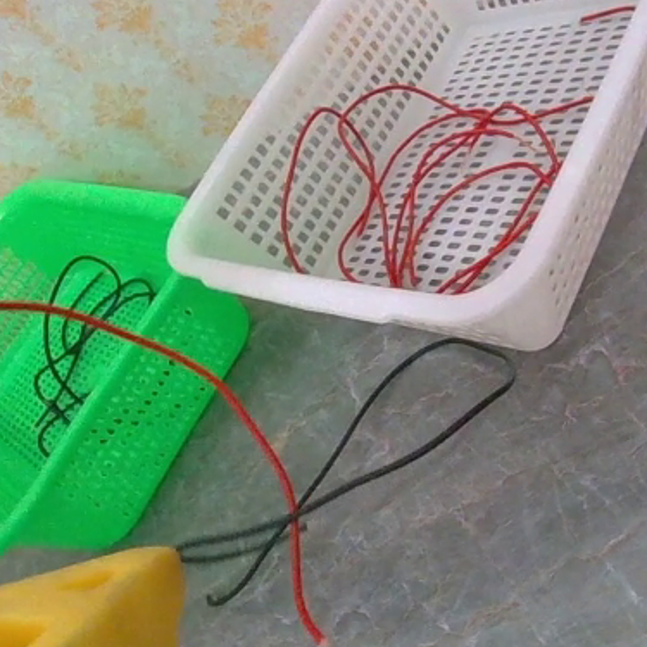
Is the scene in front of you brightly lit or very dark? Brightly lit
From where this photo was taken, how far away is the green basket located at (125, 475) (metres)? 0.430 m.
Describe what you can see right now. Red cords lie in a white plastic basket and dark cords in a green one, with a red cord and a dark cord outside them on a grey marbled surface and a yellow gripper part at the edge of the view.
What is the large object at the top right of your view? A white plastic basket
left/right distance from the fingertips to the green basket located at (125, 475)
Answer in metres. 0.192 m left.
